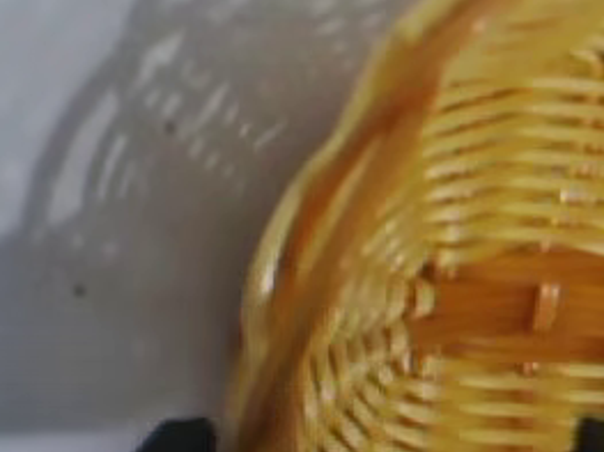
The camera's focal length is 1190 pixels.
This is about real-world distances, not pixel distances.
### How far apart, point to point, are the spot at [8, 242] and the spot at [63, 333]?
Approx. 15 millimetres

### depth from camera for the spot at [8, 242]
Approx. 153 millimetres

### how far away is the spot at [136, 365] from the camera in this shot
Approx. 168 millimetres

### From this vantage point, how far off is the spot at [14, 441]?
Approx. 158 millimetres

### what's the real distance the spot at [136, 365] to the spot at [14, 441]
Approx. 19 millimetres

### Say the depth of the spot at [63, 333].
Approx. 160 millimetres

